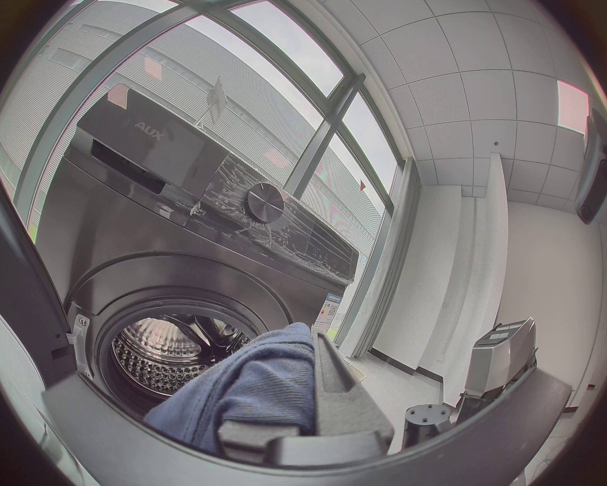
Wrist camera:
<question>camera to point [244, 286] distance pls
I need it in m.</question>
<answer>0.257 m, roughly.</answer>
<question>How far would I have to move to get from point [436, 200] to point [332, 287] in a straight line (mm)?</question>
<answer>About 2716 mm apart.</answer>
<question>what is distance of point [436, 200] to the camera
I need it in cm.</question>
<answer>It's about 207.5 cm away.</answer>
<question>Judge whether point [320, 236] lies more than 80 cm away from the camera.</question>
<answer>No</answer>
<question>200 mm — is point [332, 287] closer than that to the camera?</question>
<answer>No</answer>
